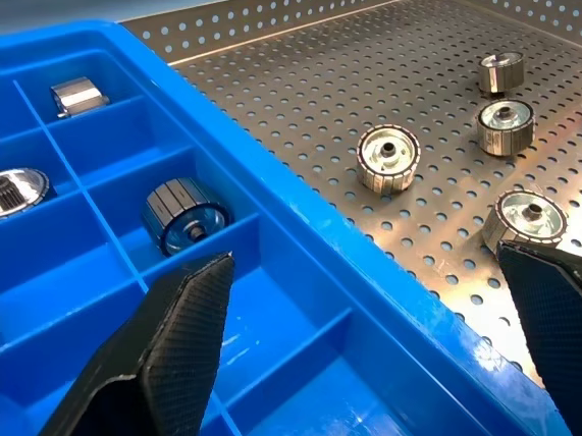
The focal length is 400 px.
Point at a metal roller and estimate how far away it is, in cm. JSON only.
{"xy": [388, 150], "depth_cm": 25.0}
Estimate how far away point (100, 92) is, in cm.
23.1
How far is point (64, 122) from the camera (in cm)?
19.2
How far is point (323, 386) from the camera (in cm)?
15.8
